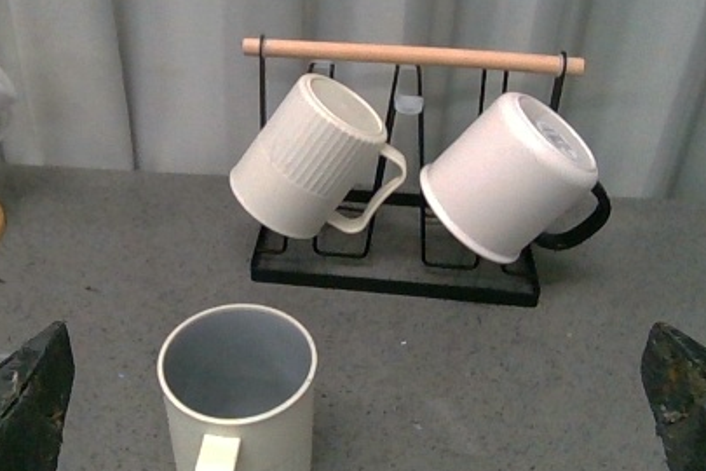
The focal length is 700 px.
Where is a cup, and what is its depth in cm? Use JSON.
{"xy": [237, 363], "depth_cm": 40.2}
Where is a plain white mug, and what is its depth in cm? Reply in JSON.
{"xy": [520, 166], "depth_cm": 44.8}
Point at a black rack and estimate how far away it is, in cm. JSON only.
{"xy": [403, 255], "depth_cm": 58.4}
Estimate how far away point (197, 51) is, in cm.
64.0
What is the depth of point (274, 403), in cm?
41.9
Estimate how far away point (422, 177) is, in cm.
51.0
